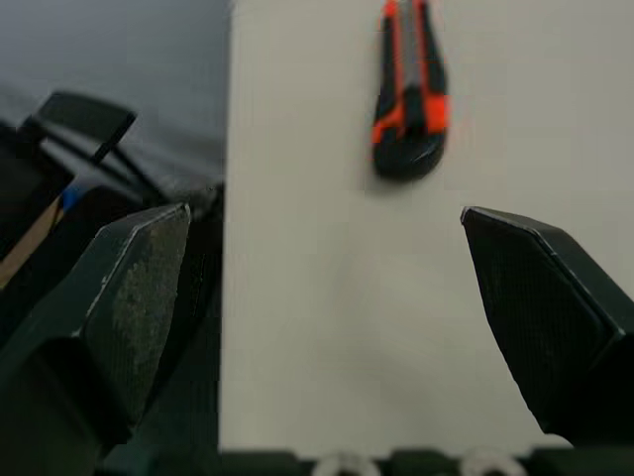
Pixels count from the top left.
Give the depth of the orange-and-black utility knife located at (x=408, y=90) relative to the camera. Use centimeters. 22.4 centimeters.
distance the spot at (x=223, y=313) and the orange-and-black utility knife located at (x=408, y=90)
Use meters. 0.162 meters.
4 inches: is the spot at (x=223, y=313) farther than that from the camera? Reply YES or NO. YES.
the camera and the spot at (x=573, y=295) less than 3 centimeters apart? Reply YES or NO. NO.
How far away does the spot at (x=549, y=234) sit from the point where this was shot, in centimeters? 7.1 centimeters.
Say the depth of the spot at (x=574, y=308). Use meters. 0.061 meters.
